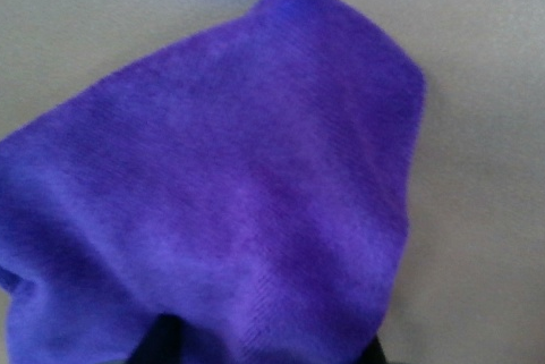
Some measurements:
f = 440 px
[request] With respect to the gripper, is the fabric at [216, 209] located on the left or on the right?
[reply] left
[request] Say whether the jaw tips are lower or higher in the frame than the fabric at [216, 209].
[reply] lower
